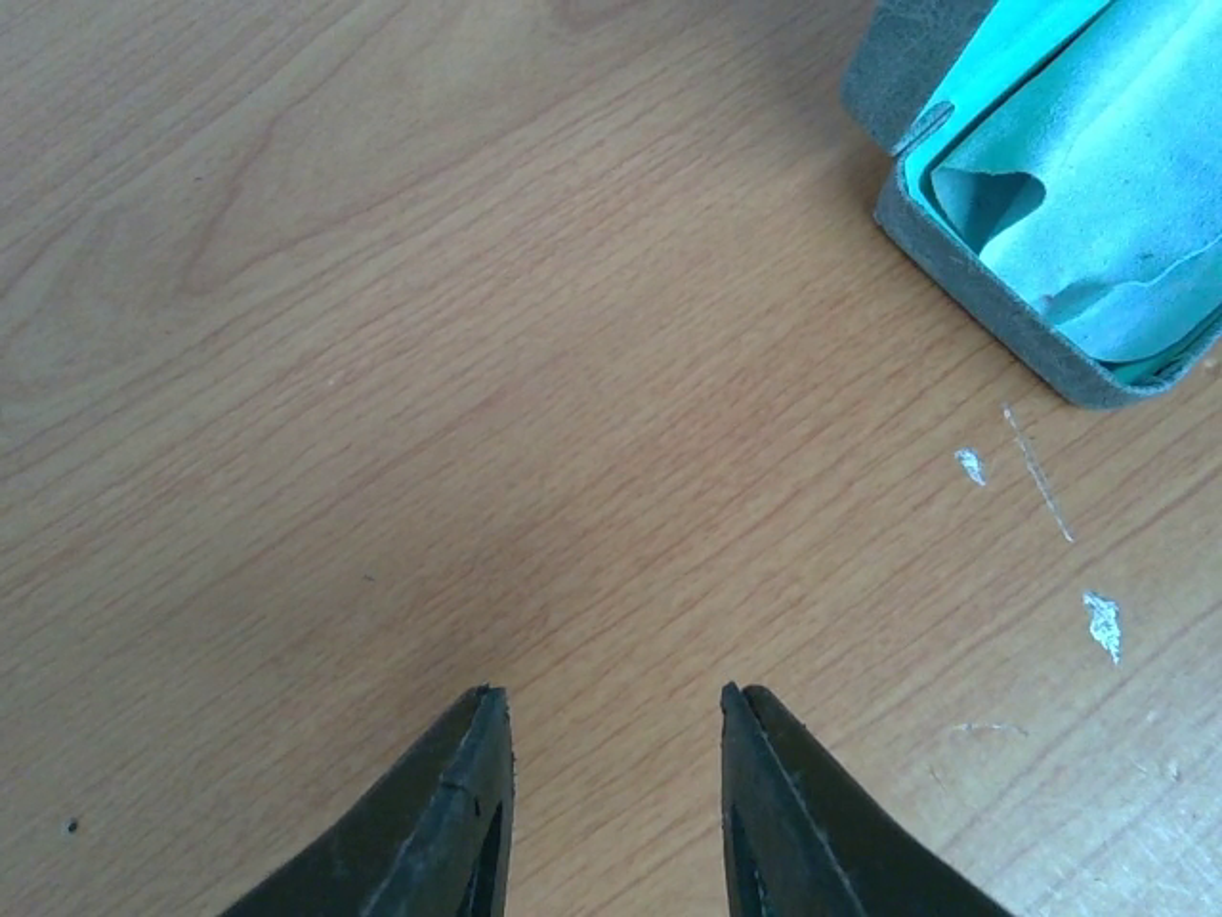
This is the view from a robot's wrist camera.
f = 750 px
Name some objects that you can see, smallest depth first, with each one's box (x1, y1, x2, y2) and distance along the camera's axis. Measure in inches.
gray fabric box: [842, 0, 1222, 409], 5.0 in
turquoise cloth: [932, 0, 1222, 363], 6.0 in

